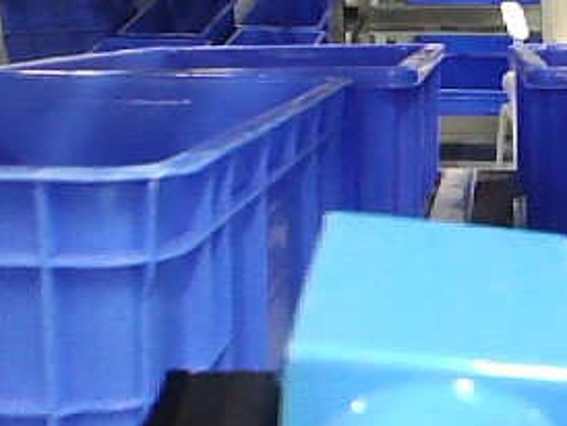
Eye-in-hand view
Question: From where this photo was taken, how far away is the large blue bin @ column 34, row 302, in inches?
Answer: Estimated at 13.4 inches.

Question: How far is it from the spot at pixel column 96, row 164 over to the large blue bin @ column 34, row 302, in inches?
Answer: That's roughly 17.1 inches.

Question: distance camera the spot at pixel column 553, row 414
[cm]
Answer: About 9.2 centimetres from the camera.

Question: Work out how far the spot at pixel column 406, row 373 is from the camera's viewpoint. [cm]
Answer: About 9.3 centimetres from the camera.

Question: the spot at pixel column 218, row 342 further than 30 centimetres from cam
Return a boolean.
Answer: true

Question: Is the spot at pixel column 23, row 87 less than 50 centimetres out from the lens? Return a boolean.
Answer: false

